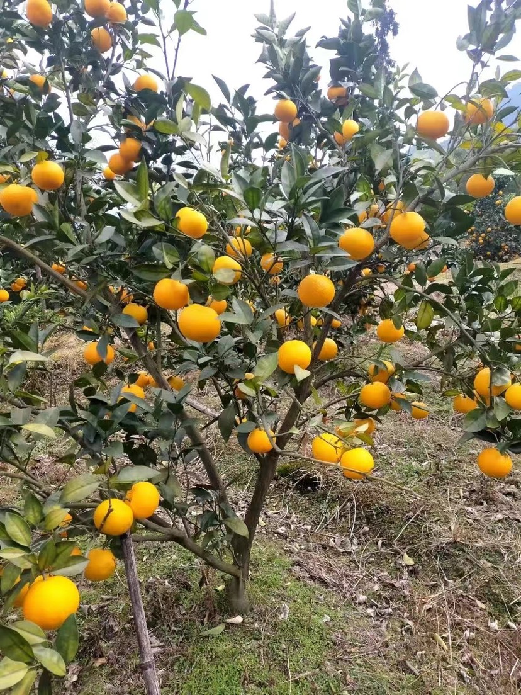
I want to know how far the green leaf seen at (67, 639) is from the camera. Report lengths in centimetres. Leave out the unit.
72.3
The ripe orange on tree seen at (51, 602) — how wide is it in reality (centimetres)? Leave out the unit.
7.7
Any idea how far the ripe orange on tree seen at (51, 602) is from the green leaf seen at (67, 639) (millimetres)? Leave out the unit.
52
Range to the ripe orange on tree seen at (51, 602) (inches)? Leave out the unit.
28.6
